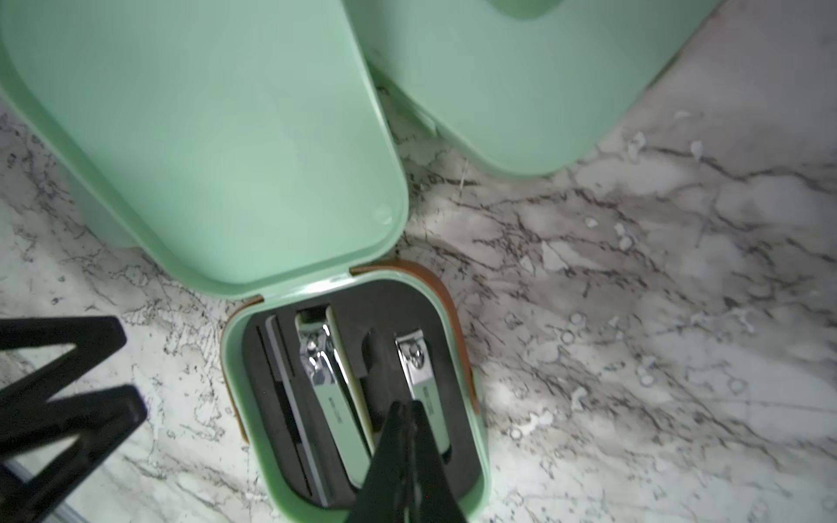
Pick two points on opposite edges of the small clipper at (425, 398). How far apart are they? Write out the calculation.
True span: about 5.3 cm
Opposite edges: (408, 334), (441, 453)
Span in the image = sqrt((441 - 408)^2 + (453 - 334)^2) = 123 px
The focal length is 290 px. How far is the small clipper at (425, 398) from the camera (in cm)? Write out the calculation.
Distance from the camera = focal length * true span / span in the image = 290 * 5.3 / 123 = 12.5 cm
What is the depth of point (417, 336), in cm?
12.0
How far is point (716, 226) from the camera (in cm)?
10.5
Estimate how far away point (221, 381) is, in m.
0.162
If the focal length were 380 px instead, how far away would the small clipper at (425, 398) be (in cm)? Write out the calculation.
Distance from the camera = focal length * true span / span in the image = 380 * 5.3 / 123 = 16.4 cm
